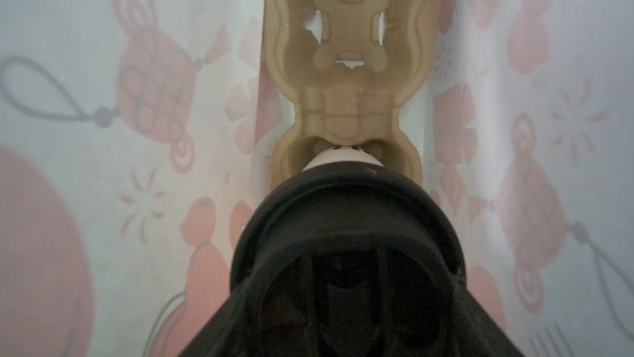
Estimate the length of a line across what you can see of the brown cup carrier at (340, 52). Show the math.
Actual span ≈ 10.0 cm
Opposite edges: (264, 52), (434, 52)
Span in the image = 434 - 264 = 170 px
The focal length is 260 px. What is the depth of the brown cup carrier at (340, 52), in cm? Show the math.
Distance = focal length × actual span / span in the image = 260 × 10.0 / 170 = 15.3 cm
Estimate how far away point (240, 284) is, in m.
0.081
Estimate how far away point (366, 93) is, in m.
0.160
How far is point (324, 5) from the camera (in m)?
0.164
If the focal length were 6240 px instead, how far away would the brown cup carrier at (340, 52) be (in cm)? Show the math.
Distance = focal length × actual span / span in the image = 6240 × 10.0 / 170 = 367.1 cm
